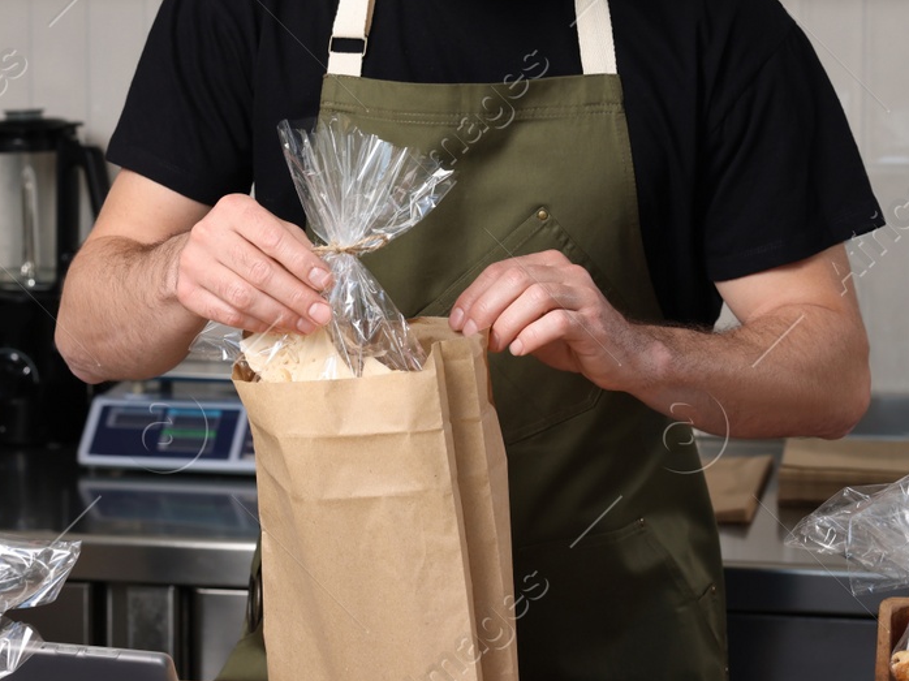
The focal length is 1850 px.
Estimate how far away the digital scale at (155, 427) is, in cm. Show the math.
Edges: (79, 439), (251, 440)
Real size ≈ 24.0 cm
Size in pixels = √((251 - 79)² + (440 - 439)²) = 172 px
Depth = focal length · real size / size in pixels = 1850 · 24.0 / 172 = 258.1 cm
